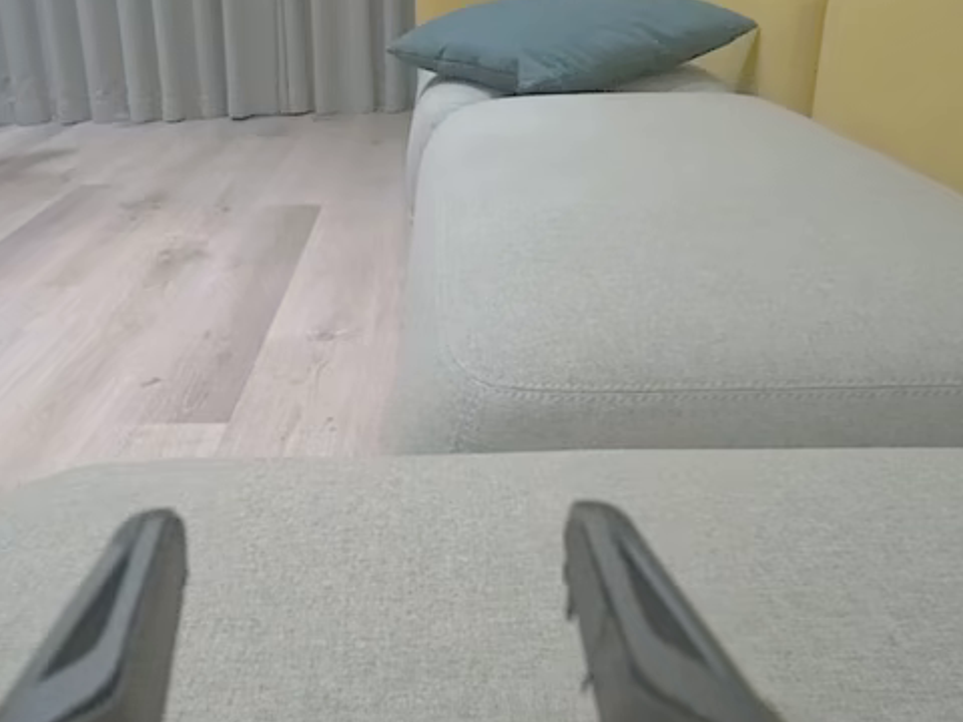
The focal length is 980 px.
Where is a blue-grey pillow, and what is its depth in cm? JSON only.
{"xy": [586, 35], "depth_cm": 161.6}
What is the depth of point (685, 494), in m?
0.431
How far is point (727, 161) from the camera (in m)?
1.049
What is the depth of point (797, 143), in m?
1.137
